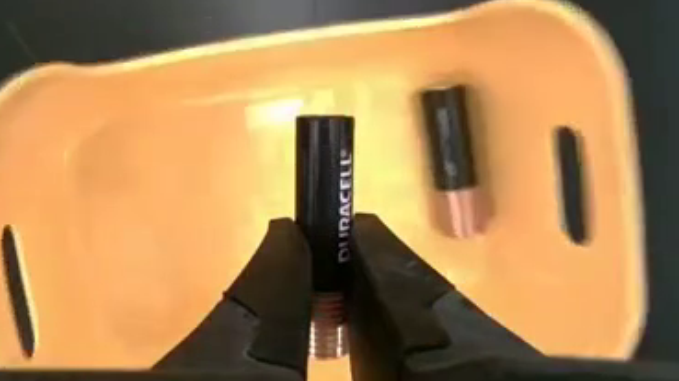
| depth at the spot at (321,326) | 9.1 centimetres. |
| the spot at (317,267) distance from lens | 8.6 centimetres. |
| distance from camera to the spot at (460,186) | 18.9 centimetres. |
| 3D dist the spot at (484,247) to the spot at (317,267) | 12.7 centimetres. |
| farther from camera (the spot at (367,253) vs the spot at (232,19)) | The spot at (232,19). |
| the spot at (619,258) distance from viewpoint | 16.8 centimetres. |
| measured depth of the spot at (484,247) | 20.3 centimetres. |
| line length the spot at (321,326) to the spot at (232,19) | 12.1 centimetres. |
